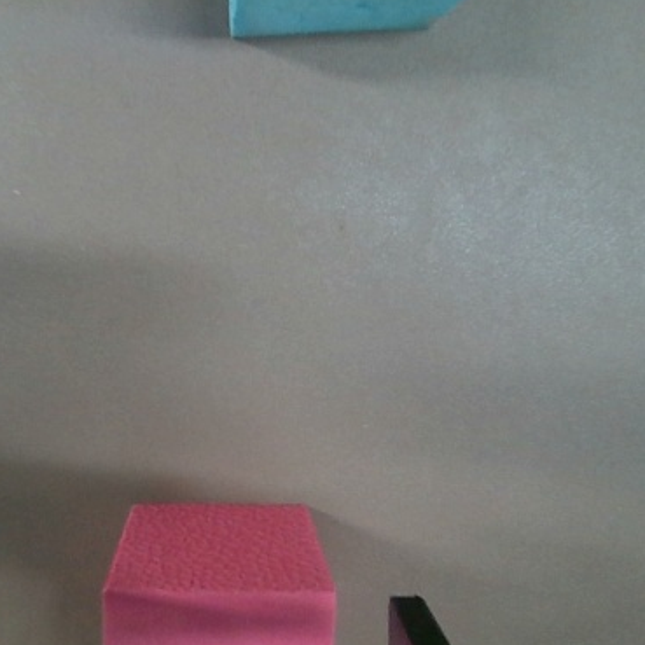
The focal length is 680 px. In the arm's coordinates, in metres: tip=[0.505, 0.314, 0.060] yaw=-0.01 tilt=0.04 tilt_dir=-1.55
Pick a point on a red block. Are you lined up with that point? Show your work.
Red block: pixel (219, 640)
Spot straight below the gripper: (192, 604)
Gap right in the picture ~ 0.006 m
Gap up in the picture ~ -0.009 m
Picture right, in the arm's axes = (cos(yaw), sin(yaw)) = (cos(-0.01), sin(-0.01)) = (1.000, -0.010)
Picture up, in the arm's axes = (-sin(yaw), cos(yaw)) = (0.010, 1.000)
Move = gap right * picture right + gap up * picture up = 0.006 * (1.000, -0.010) + (-0.009) * (0.010, 1.000) = (0.006, -0.009) m
New position = tip + move = (0.505, 0.314) + (0.006, -0.009) = (0.511, 0.305) m
Length of the move = sqrt(0.006**2 + (-0.009)**2) = 0.011 m
Lined up (within 0.02 m)? 0.011 < 0.02, so yes
